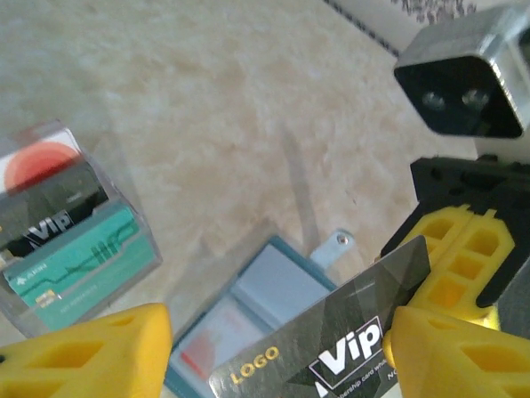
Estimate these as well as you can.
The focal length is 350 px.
> I need to line up with the dark card seen at (329, 357). How far sideways? Roughly is fine.
Roughly 15 mm to the right for the dark card seen at (329, 357).
> Under 100 mm from my fingertips to the teal-green card seen at (80, 268)? (yes/no)
no
> Question for the scene: gripper goes 200 mm ahead in its facing direction — is the red-and-white card seen at (40, 161) still beyond it? (yes/no)
no
> Would you need to slide right to line up with the red-and-white card seen at (40, 161)? (yes/no)
no
> Which one, up or down in the camera frame, makes the tool point straight at the dark card seen at (329, 357)?
Down, in its own frame.
